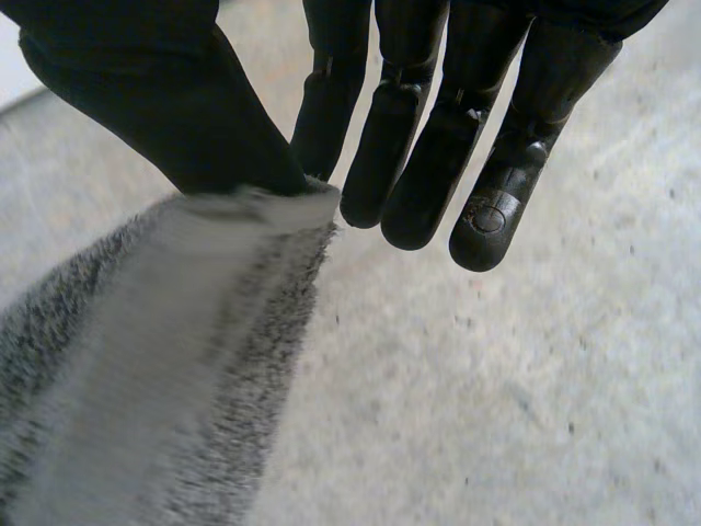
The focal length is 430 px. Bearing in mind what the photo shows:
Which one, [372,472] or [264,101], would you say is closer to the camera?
[372,472]

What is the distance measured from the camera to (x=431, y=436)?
55.8 centimetres

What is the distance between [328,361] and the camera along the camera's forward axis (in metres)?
0.60

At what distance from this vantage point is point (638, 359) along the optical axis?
0.58m

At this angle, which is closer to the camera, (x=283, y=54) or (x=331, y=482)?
(x=331, y=482)

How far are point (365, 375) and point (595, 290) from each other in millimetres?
349

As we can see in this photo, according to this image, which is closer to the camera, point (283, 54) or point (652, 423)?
point (652, 423)

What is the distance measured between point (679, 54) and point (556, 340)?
1.874 feet

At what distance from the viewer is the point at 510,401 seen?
22.35 inches

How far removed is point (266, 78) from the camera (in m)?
0.76

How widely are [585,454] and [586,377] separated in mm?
96

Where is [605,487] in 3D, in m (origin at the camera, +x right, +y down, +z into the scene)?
(0.320, 0.282, 0.529)

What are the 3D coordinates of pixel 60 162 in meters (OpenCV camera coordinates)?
(-0.487, -0.165, 0.729)

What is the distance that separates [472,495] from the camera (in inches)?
20.98

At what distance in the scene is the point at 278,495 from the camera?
21.39 inches

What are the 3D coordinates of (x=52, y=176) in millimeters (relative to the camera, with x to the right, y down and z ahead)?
(-497, -139, 720)

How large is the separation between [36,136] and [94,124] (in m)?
0.10

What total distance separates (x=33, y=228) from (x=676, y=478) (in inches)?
38.60

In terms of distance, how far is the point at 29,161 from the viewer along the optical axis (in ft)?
2.41

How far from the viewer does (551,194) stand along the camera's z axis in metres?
0.67

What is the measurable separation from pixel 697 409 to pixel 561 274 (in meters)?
0.23
